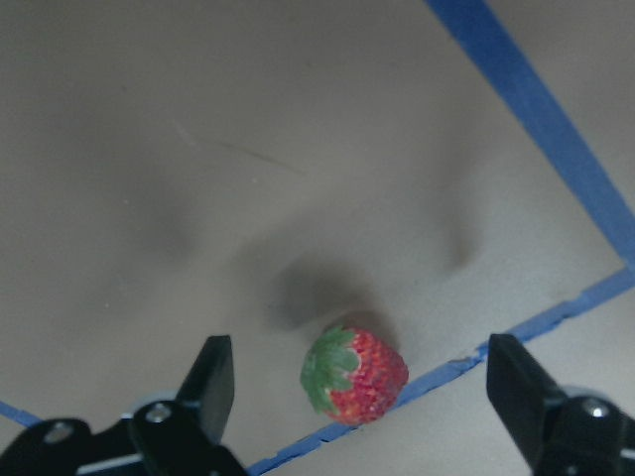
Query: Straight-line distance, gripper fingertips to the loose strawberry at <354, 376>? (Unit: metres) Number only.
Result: 0.014
